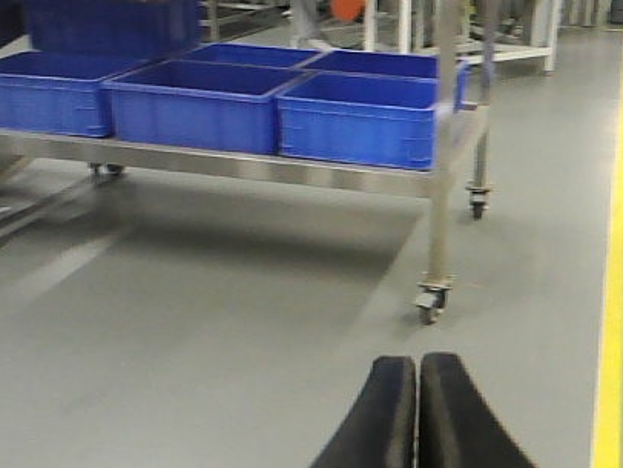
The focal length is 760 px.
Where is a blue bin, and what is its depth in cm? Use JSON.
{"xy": [175, 103], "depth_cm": 203.4}
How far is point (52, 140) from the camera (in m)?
2.10
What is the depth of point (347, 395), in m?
1.70
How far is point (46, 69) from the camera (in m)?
2.38
